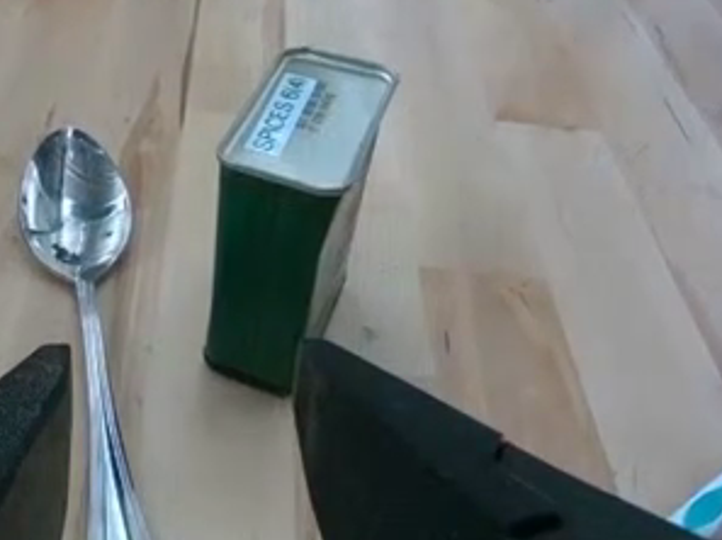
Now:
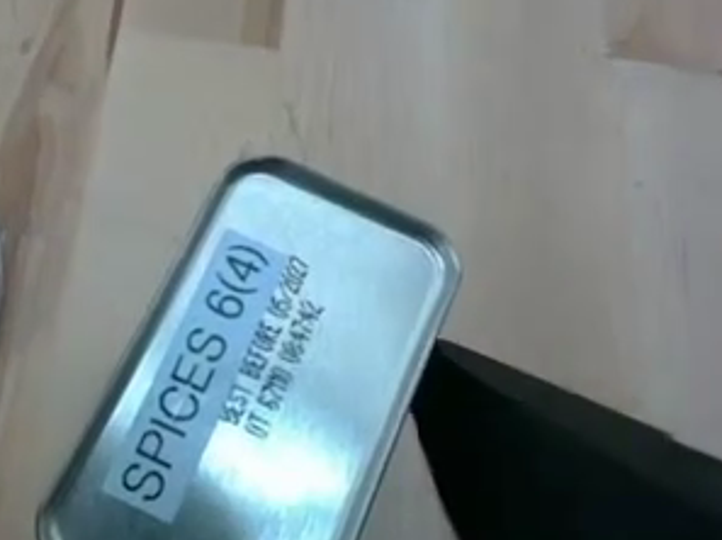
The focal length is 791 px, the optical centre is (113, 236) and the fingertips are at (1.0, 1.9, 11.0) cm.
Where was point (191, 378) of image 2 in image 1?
[279, 115]
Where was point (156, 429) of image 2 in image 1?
[266, 129]
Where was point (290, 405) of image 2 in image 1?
[326, 123]
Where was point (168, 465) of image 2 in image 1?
[274, 139]
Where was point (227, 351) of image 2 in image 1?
[294, 108]
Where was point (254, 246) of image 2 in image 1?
[299, 77]
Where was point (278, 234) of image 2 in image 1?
[310, 74]
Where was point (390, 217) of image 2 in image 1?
[361, 67]
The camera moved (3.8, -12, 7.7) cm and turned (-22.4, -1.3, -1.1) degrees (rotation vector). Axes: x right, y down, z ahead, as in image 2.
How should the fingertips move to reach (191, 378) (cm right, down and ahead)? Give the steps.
Match in image 1: (279, 115)
Lens distortion: small
Without the rotation = (279, 115) rotated by (22.4, 1.3, 1.1) degrees = (331, -239)
Parallax in y = -239 - 378 = -617 px
Pixels from centre = -239 - 236 = -475 px
Depth = (focal length * move down - pixels from centre * move ahead) / parallax = (791 * (-12) - (-475) * 7.7) / (-617) = (-9492 - (-3657.5)) / (-617) = -5834.5 / (-617) = 9.5 cm
Right of the camera = (x - centre x) * depth / focal length = (191 - 113) * 9.5 / 791 = 0.9 cm
Down from the camera = (y - centre y) * depth / focal length = (378 - 236) * 9.5 / 791 = 1.7 cm
From the fingertips = (right, down, depth) - fingertips = (0.9, 1.7, 9.5) - (1.0, 1.9, 11.0) = (-0.1, -0.2, -1.5) cm
Is that point where the fingertips would close? yes
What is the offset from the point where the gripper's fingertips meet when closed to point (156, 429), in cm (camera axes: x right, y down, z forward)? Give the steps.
Match in image 1: (266, 129)
Lens distortion: small
Without the rotation = (266, 129) rotated by (22.4, 1.3, 1.1) degrees = (314, -220)
Parallax in y = -220 - 429 = -649 px
Pixels from centre = -220 - 236 = -456 px
Depth = (focal length * move down - pixels from centre * move ahead) / parallax = (791 * (-12) - (-456) * 7.7) / (-649) = (-9492 - (-3511.2)) / (-649) = -5980.8 / (-649) = 9.2 cm
Right of the camera = (x - centre x) * depth / focal length = (156 - 113) * 9.2 / 791 = 0.5 cm
Down from the camera = (y - centre y) * depth / focal length = (429 - 236) * 9.2 / 791 = 2.2 cm
From the fingertips = (right, down, depth) - fingertips = (0.5, 2.2, 9.2) - (1.0, 1.9, 11.0) = (-0.5, 0.3, -1.8) cm
Is that point where the fingertips would close? yes
